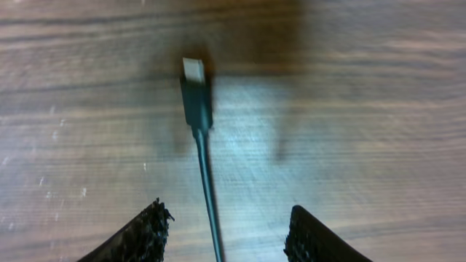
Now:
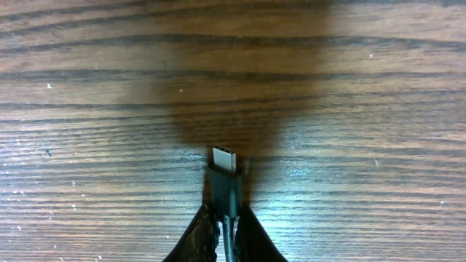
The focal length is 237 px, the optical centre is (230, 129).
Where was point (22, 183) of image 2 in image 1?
[4, 109]
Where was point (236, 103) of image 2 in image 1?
[195, 12]
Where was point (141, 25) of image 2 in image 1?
out of view
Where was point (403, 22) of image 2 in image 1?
out of view
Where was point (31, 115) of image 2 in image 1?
[6, 31]
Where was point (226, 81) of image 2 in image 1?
out of view
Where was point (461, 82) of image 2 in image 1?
out of view
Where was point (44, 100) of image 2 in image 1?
[16, 15]
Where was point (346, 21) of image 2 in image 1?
out of view
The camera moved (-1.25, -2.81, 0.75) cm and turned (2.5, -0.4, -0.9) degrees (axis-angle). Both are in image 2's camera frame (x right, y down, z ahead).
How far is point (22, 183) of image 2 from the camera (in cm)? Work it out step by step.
Same point in image 1: (4, 109)
Lens distortion: small
Corrected for the turn = (4, 109) rotated by (-2.5, 0.4, 0.9) degrees = (8, 116)
Disparity in y = 116 − 183 = -67 px
Pixels from centre = 116 − 129 = -13 px
Depth = (focal length × move down − pixels from centre × move ahead) ÷ disparity = (237 × (-2.81) − (-13) × 0.75) ÷ (-67) = (-665.97 − (-9.75)) ÷ (-67) = -656.22 ÷ (-67) = 9.8 cm
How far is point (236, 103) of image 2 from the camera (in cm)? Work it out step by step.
Same point in image 1: (195, 12)
Lens distortion: small
Corrected for the turn = (195, 12) rotated by (-2.5, 0.4, 0.9) degrees = (199, 24)
Disparity in y = 24 − 103 = -79 px
Pixels from centre = 24 − 129 = -105 px
Depth = (focal length × move down − pixels from centre × move ahead) ÷ disparity = (237 × (-2.81) − (-105) × 0.75) ÷ (-79) = (-665.97 − (-78.75)) ÷ (-79) = -587.22 ÷ (-79) = 7.4 cm
